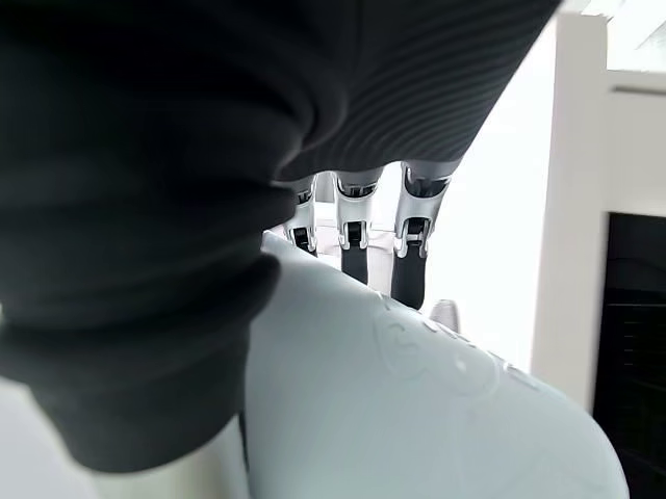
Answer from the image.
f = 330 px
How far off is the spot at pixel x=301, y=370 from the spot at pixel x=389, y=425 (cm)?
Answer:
That's roughly 2.7 cm.
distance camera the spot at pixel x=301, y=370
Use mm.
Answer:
The spot at pixel x=301, y=370 sits about 91 mm away.
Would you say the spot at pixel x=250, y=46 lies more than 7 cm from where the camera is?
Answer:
No.
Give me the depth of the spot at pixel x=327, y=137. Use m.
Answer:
Looks like 0.078 m.
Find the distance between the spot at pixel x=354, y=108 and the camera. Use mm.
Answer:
The camera is 73 mm from the spot at pixel x=354, y=108.
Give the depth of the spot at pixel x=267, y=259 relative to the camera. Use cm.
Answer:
7.1 cm or so.
